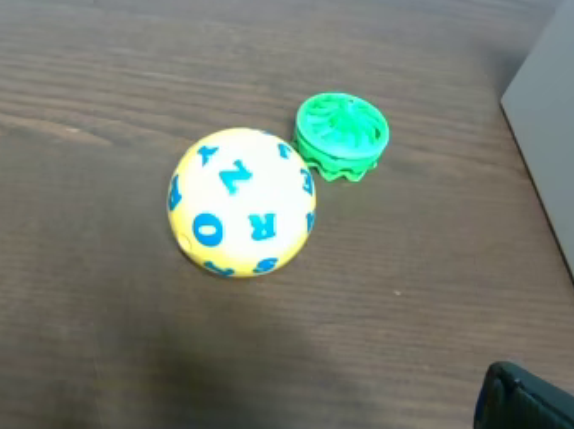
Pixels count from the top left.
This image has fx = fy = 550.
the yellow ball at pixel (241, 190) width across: 0.06 m.
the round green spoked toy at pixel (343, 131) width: 0.05 m.
